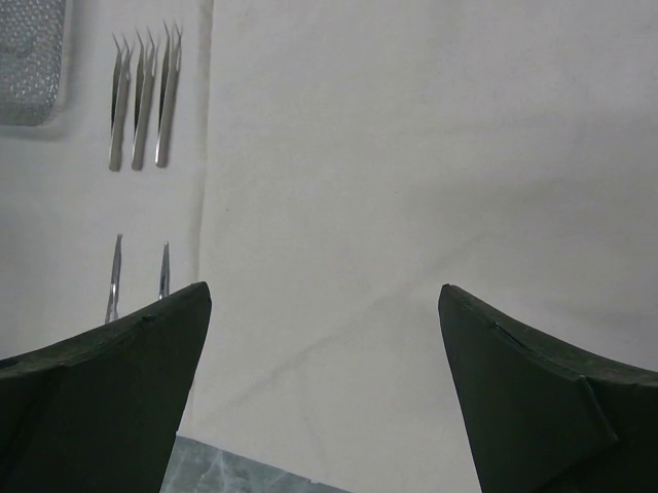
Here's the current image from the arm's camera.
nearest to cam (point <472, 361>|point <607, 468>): point <607, 468>
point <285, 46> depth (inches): 11.8
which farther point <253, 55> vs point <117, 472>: point <253, 55>
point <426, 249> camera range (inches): 10.4
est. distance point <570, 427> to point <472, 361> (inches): 1.9
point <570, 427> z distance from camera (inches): 2.6
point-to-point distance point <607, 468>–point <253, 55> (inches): 12.8
